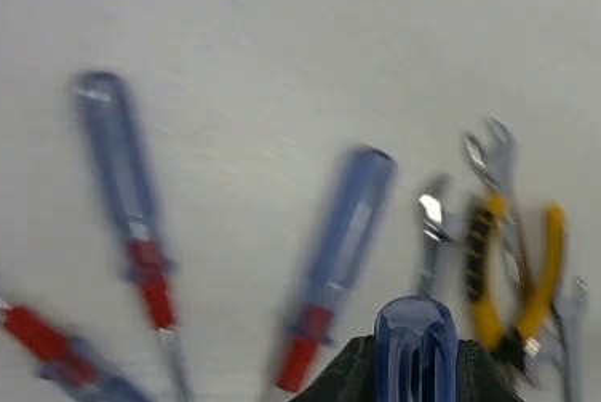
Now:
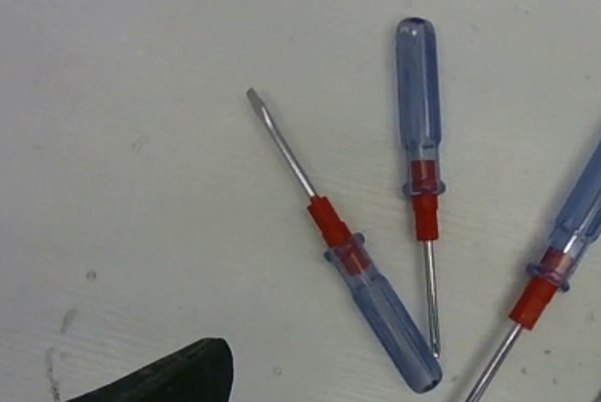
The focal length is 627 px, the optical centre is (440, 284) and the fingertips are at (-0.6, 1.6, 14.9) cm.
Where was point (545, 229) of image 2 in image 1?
[301, 283]
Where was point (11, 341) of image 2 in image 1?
out of view
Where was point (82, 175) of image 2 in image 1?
out of view
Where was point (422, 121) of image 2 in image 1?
[133, 198]
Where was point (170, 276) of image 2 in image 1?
out of view
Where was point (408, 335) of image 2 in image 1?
out of view
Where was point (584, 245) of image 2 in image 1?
[341, 296]
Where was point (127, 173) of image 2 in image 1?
out of view
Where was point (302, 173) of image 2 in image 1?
out of view
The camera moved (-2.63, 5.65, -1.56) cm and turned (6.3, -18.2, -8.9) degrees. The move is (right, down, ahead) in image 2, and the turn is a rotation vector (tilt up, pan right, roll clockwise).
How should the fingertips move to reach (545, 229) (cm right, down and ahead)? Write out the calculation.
In image 1: (301, 283)
Lens distortion: small
Without the rotation = (301, 283) rotated by (-6.3, 18.2, 8.9) degrees = (498, 346)
Shift in y = 346 − 229 = 117 px
Pixels from centre = 346 − 284 = 62 px
Depth = (focal length × move down − pixels from centre × move ahead) ÷ shift = (627 × 5.65 − 62 × (-1.56)) ÷ 117 = (3542.55 − (-96.72)) ÷ 117 = 3639.27 ÷ 117 = 31.1 cm
Right of the camera = (x − centre x) × depth ÷ focal length = (545 − 440) × 31.1 ÷ 627 = 5.2 cm
Down from the camera = (y − centre y) × depth ÷ focal length = (229 − 284) × 31.1 ÷ 627 = -2.7 cm
Offset = (right, down, depth) − fingertips = (5.2, -2.7, 31.1) − (-0.6, 1.6, 14.9) = (5.8, -4.3, 16.2) cm
Between the fingers? no
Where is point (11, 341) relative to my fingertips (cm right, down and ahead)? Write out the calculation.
In image 1: out of view, so can't triangulate
Estimated depth ≈ 26.9 cm
Right of the camera ≈ -18.7 cm
Down from the camera ≈ 2.5 cm
Offset = (right, down, depth) − fingertips = (-18.7, 2.5, 26.9) − (-0.6, 1.6, 14.9) = (-18.1, 0.9, 12.0) cm
Between the fingers? no
